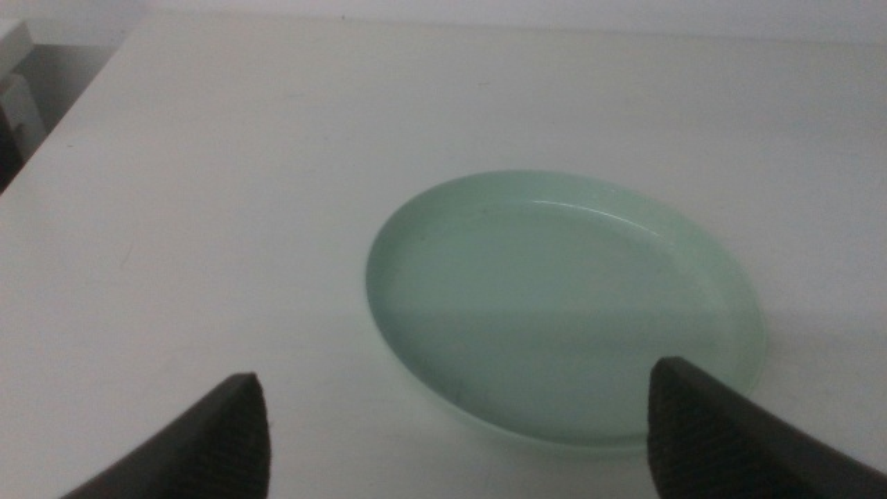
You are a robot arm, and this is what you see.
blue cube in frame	N
the mint green bowl at column 563, row 305 sideways distance from gripper	5 centimeters right
